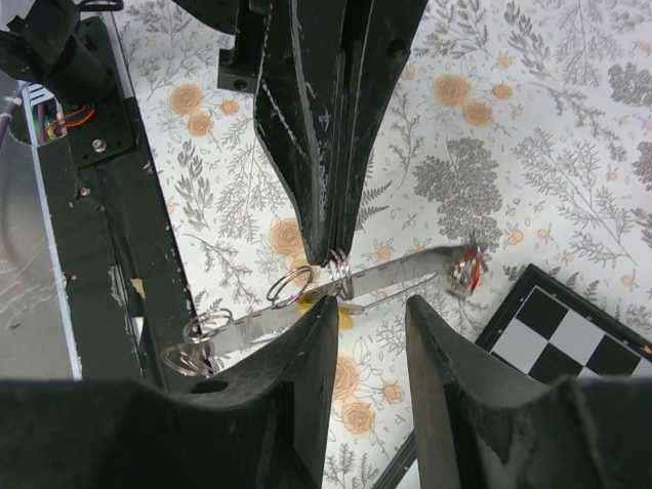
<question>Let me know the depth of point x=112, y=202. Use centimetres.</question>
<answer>~50.9cm.</answer>
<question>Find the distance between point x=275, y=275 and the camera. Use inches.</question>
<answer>~17.9in.</answer>
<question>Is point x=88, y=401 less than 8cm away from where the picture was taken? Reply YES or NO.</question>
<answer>YES.</answer>
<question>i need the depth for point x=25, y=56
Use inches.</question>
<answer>~17.4in.</answer>
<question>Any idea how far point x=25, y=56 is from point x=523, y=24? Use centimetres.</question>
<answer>~51.0cm.</answer>
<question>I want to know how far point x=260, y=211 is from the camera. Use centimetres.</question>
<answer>~47.6cm.</answer>
